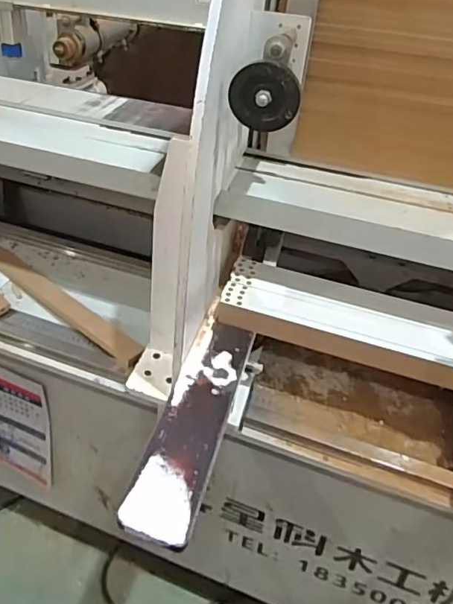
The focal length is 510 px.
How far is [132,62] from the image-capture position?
218.8cm

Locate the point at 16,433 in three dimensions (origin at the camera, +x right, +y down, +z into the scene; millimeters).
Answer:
(-403, 232, 1028)

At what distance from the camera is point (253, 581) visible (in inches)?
42.73

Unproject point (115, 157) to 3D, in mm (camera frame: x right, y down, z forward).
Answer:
(-174, -228, 759)

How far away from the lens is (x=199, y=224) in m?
0.604

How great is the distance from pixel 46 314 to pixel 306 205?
491 millimetres

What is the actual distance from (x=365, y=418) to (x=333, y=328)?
15.4 centimetres

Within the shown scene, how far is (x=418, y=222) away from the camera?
69.8 cm

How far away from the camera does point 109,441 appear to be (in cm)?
95.4

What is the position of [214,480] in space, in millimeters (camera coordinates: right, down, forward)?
(-27, 269, 928)

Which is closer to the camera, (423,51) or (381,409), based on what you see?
(423,51)

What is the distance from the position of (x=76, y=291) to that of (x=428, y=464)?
2.010 ft

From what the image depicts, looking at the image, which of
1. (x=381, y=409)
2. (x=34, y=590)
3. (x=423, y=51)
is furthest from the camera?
(x=34, y=590)

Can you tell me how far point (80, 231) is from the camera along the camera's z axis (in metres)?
1.247

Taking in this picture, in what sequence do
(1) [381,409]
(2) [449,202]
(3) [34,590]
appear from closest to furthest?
(2) [449,202] < (1) [381,409] < (3) [34,590]

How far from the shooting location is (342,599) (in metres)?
1.001

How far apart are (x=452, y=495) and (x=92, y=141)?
0.702 metres

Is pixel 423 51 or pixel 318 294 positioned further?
pixel 318 294

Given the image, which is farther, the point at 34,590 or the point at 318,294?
the point at 34,590

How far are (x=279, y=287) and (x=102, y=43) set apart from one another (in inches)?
35.42

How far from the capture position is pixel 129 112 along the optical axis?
86.6 cm

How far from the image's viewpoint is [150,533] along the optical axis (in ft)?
1.874

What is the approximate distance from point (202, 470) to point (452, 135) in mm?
543
